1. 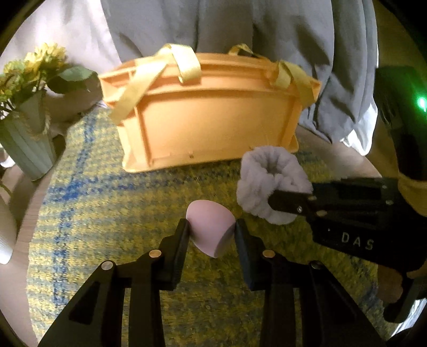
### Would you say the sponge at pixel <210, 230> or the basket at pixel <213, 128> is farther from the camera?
the basket

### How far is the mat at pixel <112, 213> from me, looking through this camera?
16.7 centimeters

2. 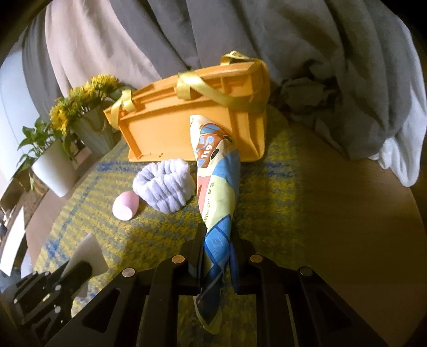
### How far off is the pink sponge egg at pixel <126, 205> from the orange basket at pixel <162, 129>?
13.8 centimeters

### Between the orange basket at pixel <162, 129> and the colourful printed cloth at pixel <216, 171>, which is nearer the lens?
the colourful printed cloth

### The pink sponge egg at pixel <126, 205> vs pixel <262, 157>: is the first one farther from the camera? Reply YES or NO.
NO

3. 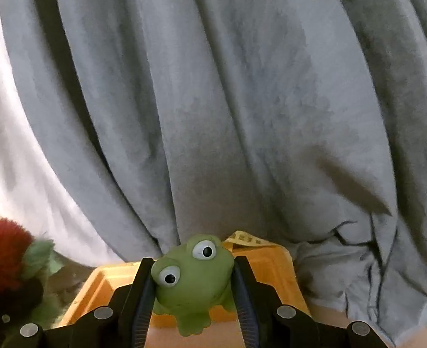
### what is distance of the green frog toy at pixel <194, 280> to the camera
10.1 centimeters

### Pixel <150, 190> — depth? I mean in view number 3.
36.8 centimeters

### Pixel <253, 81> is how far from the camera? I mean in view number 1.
15.6 centimeters

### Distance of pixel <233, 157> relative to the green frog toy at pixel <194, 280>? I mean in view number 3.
24.0 centimeters

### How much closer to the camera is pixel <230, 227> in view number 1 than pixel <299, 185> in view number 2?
9.2 centimeters

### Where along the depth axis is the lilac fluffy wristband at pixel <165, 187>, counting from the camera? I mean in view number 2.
19.7 centimeters

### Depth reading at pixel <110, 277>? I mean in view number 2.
15.6 centimeters

